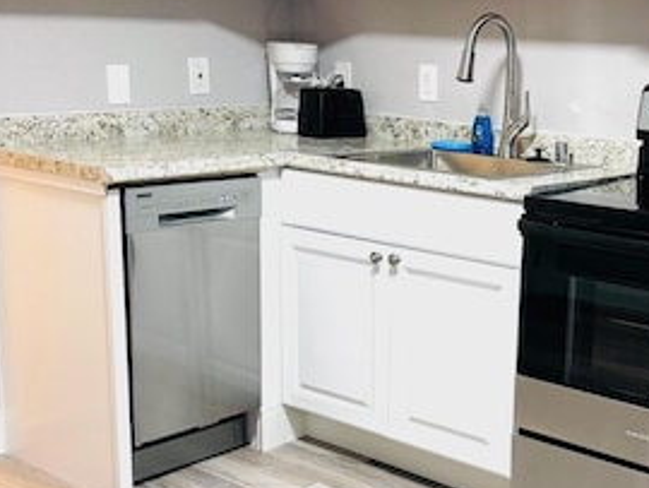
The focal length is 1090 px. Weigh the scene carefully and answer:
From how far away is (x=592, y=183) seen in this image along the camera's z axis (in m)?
2.66

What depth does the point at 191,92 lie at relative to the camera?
12.1 feet

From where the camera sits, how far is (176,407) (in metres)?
3.06

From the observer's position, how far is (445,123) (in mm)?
3476

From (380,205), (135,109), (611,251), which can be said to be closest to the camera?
(611,251)

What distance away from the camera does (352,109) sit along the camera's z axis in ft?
11.9

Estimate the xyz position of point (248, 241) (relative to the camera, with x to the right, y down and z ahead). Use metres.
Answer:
(-0.21, -0.01, 3.13)

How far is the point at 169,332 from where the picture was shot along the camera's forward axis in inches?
118

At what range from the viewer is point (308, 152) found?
10.4 ft

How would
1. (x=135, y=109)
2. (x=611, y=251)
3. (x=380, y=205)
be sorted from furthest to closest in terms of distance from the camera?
1. (x=135, y=109)
2. (x=380, y=205)
3. (x=611, y=251)

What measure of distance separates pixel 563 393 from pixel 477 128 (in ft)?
3.38

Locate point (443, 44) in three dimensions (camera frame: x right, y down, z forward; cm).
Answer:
(38, -63, 347)

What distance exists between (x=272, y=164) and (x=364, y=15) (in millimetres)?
847

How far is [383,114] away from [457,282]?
1064mm

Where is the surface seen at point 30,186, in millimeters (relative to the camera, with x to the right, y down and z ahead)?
(-773, -151, 3074)

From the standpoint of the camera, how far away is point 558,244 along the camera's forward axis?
8.07 feet

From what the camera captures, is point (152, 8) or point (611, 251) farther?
point (152, 8)

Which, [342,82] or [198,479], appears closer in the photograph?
[198,479]

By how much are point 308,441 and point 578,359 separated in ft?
3.81

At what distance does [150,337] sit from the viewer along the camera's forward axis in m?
2.96

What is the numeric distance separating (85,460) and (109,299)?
503 millimetres

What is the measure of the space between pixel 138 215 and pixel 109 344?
34cm

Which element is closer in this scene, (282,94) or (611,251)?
(611,251)
